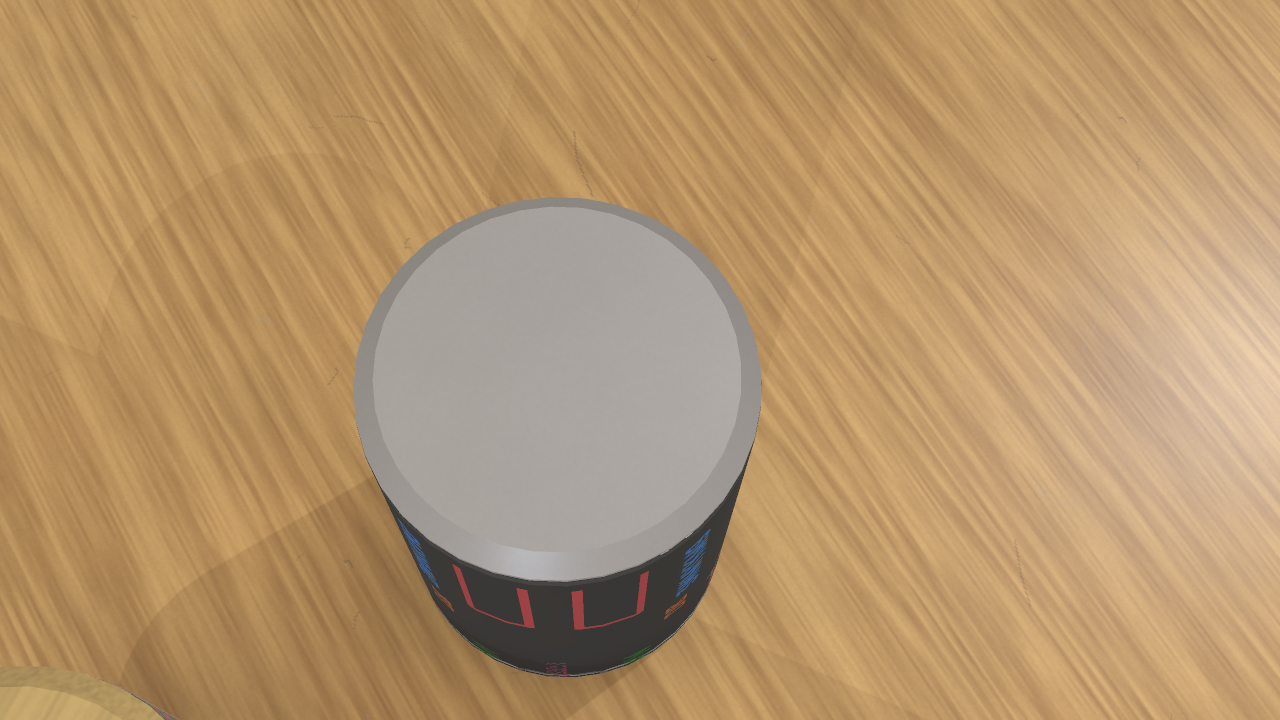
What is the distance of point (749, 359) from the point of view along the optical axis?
11.10 inches

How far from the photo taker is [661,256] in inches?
11.29

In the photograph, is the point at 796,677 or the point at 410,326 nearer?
the point at 410,326

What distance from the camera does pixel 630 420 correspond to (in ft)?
0.90

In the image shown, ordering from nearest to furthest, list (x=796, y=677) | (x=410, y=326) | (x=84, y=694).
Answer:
(x=84, y=694) < (x=410, y=326) < (x=796, y=677)

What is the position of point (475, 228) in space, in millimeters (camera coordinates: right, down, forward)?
(-30, -24, 288)

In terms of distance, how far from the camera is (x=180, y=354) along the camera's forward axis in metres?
0.39

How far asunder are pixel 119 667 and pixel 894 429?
19.7 cm

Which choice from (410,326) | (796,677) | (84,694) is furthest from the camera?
(796,677)

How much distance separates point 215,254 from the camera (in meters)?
0.41

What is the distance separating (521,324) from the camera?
0.922 ft

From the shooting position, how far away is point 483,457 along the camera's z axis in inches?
10.71

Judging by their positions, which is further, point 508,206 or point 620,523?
point 508,206

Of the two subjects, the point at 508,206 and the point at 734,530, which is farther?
the point at 734,530

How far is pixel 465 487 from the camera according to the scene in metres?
0.27

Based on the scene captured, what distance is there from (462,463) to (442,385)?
1.5 cm

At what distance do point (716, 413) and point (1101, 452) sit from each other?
0.508 ft

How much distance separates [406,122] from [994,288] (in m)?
0.16

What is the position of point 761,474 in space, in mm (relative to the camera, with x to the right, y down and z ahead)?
(30, 29, 387)

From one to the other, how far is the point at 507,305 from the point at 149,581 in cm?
14.5

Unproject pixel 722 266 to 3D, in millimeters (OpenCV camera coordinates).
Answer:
(22, -24, 407)

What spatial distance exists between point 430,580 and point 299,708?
6.6cm

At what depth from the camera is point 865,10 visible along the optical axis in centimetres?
43.6
